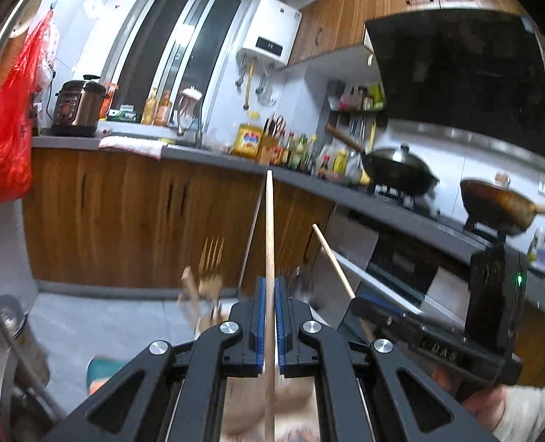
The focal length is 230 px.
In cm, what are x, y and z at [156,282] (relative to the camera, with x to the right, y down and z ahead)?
(-58.3, 30.8, 100.5)

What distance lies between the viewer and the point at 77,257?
2.460ft

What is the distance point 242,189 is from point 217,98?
0.79 meters

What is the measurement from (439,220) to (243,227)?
885mm

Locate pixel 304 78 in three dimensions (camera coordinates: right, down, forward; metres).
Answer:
(0.225, -0.985, 1.322)

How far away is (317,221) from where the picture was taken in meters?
0.77

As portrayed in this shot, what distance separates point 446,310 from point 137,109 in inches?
71.91

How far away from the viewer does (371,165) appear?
79.7 cm

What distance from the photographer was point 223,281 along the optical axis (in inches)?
47.39

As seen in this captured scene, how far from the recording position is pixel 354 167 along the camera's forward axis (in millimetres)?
1292

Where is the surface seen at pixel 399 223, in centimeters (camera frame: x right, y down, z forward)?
(30.1, 0.4, 47.7)

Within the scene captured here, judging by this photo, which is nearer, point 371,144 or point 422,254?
point 422,254

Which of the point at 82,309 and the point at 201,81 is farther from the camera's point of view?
the point at 201,81

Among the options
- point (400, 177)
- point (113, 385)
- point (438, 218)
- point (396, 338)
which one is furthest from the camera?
point (400, 177)

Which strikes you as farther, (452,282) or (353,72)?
(353,72)

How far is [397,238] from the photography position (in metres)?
0.51

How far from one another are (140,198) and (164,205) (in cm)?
11.7

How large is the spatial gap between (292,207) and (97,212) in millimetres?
839

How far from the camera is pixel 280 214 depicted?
0.96 m

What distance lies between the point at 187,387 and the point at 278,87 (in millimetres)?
1787

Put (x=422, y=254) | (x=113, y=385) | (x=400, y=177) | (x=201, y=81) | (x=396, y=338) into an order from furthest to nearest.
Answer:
(x=201, y=81) → (x=400, y=177) → (x=422, y=254) → (x=396, y=338) → (x=113, y=385)

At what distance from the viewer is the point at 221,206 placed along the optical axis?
1048mm

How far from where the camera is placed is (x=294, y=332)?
0.08 meters
